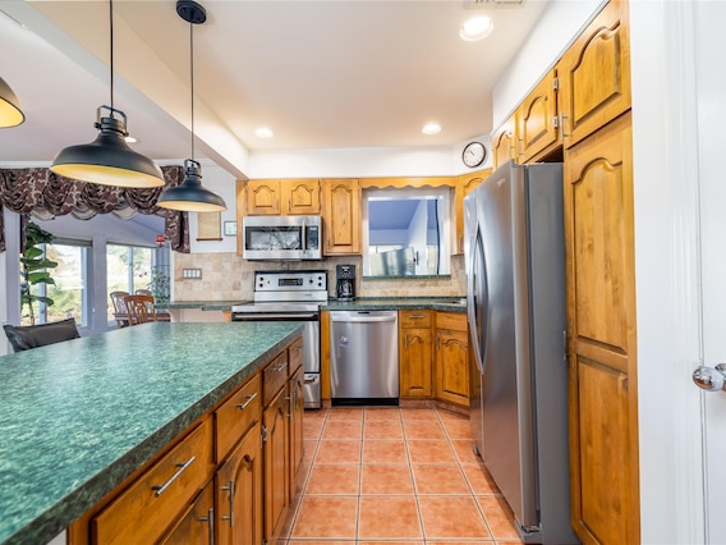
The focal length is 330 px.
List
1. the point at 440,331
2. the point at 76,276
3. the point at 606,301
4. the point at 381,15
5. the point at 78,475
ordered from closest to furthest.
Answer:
the point at 78,475 → the point at 606,301 → the point at 381,15 → the point at 440,331 → the point at 76,276

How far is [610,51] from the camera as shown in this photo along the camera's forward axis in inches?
44.6

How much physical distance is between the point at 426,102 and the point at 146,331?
2.38m

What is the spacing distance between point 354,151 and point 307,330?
73.2 inches

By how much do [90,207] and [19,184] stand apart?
694 mm

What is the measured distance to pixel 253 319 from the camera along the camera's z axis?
9.78ft

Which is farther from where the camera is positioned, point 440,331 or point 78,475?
point 440,331

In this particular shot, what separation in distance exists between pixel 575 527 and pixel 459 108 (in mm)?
2636

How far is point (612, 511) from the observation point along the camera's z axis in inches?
45.7

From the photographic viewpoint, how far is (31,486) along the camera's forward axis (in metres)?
0.46

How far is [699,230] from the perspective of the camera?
858 millimetres

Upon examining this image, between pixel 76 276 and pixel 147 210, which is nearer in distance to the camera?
pixel 147 210

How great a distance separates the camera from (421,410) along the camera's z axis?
9.48ft

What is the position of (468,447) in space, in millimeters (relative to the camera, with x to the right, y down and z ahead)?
(721, 1189, 2245)

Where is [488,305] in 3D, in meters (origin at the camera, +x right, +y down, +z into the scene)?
(0.65, 0.17, 1.69)

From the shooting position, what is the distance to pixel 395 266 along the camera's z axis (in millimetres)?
3559

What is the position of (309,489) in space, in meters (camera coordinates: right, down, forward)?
(-0.29, 1.19, 1.82)

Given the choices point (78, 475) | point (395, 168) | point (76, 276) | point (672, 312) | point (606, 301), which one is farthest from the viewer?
point (76, 276)

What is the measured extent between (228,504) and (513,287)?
128cm

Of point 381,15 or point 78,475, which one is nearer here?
point 78,475

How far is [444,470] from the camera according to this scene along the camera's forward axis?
6.49ft

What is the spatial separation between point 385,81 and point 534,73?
0.93m

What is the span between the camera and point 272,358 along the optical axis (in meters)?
1.35
